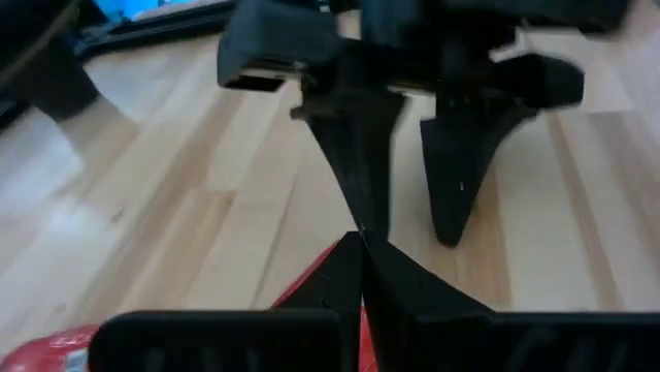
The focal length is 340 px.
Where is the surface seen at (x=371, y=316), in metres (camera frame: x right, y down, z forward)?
(0.010, 0.034, 0.088)

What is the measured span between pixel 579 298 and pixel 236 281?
6.92 inches

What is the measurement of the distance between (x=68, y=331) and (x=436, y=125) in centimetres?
25.2

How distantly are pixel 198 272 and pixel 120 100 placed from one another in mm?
318

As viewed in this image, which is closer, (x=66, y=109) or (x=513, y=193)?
(x=513, y=193)

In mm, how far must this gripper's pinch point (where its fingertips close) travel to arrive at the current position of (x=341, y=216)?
104

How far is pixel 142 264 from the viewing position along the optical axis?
22.5 centimetres

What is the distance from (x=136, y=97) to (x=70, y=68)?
7.8 cm

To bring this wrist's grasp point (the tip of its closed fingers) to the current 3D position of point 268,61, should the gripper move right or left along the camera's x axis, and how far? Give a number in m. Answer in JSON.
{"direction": "left", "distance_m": 0.031}

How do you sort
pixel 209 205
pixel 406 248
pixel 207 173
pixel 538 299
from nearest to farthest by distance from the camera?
pixel 538 299
pixel 406 248
pixel 209 205
pixel 207 173

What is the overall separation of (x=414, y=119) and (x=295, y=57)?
0.553 ft

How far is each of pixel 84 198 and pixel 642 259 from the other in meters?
0.391

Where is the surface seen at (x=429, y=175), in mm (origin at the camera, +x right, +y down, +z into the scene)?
(56, -8, 192)

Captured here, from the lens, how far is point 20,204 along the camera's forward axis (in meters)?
0.311

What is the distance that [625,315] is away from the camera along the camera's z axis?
0.116 ft

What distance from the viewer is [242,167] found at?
269mm

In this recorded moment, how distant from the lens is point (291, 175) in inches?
9.83

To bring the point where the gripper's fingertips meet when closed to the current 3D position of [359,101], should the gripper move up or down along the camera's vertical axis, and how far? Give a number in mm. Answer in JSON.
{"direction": "up", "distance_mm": 53}

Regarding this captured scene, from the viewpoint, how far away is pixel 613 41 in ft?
0.866

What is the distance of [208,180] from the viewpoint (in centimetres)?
26.9

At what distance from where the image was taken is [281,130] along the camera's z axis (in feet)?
0.952

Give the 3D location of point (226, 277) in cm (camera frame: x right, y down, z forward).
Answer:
(-6.4, 5.4, 20.2)

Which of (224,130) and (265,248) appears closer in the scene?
(265,248)

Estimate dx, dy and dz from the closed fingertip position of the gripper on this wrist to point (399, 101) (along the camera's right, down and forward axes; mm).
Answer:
(17, -54, 25)

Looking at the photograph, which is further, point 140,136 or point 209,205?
point 140,136

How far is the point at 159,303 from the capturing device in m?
0.201

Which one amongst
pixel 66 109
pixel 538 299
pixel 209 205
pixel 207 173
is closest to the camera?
pixel 538 299
